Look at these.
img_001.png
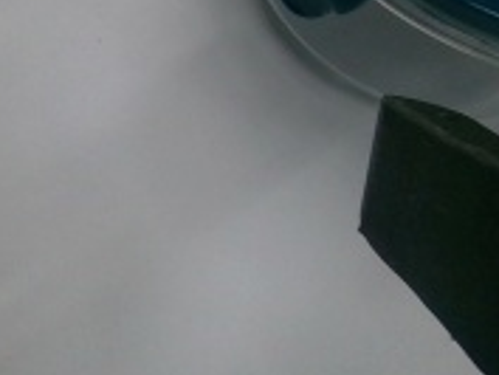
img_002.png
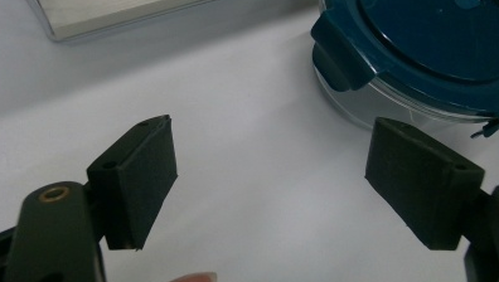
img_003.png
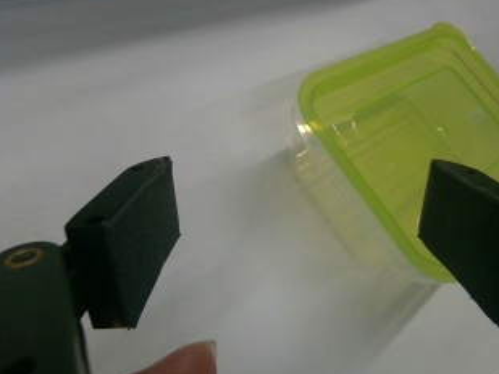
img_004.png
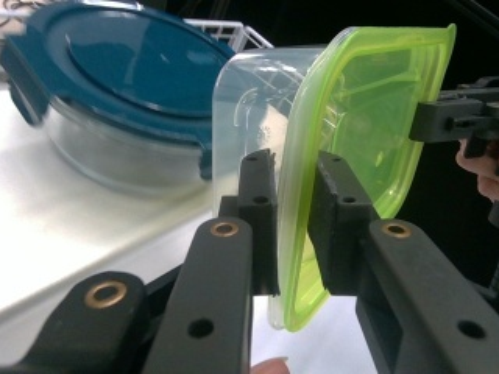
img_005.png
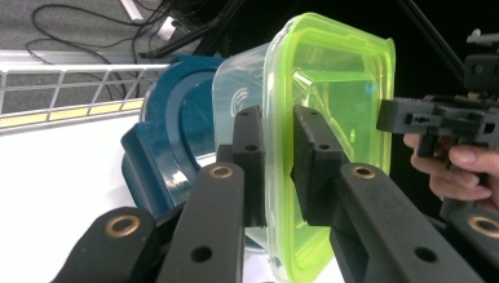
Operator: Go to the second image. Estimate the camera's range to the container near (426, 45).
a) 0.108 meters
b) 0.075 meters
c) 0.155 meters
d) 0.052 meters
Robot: c) 0.155 meters
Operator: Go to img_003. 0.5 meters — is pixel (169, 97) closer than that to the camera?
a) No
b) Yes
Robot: b) Yes
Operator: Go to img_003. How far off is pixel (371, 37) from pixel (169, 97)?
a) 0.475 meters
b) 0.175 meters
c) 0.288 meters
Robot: b) 0.175 meters
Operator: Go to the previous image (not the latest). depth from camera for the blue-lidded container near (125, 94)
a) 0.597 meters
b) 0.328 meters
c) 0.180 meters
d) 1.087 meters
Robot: c) 0.180 meters
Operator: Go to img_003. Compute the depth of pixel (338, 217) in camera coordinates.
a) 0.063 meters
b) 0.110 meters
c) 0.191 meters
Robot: c) 0.191 meters
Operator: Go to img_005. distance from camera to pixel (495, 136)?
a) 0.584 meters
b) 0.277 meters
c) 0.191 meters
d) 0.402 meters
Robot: c) 0.191 meters
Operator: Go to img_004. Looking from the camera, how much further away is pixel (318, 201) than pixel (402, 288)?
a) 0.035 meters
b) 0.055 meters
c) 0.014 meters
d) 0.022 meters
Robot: a) 0.035 meters
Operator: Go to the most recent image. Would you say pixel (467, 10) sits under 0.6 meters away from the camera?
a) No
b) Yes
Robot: a) No
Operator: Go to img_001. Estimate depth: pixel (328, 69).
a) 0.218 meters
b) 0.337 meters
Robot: a) 0.218 meters
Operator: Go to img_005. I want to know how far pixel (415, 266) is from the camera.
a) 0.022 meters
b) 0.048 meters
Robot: b) 0.048 meters
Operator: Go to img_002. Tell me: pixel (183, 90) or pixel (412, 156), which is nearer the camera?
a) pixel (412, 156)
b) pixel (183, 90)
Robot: a) pixel (412, 156)
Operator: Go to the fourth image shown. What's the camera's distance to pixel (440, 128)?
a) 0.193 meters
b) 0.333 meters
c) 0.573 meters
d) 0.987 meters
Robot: a) 0.193 meters
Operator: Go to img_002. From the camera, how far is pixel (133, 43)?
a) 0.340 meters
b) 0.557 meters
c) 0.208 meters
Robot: c) 0.208 meters
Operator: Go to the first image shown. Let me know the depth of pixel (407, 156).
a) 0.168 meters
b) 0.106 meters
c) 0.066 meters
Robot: b) 0.106 meters
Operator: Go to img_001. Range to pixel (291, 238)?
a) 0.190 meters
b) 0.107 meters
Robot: a) 0.190 meters
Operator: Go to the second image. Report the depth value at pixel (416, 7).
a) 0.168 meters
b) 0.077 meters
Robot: a) 0.168 meters
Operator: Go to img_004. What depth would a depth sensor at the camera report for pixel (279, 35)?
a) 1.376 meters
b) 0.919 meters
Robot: a) 1.376 meters
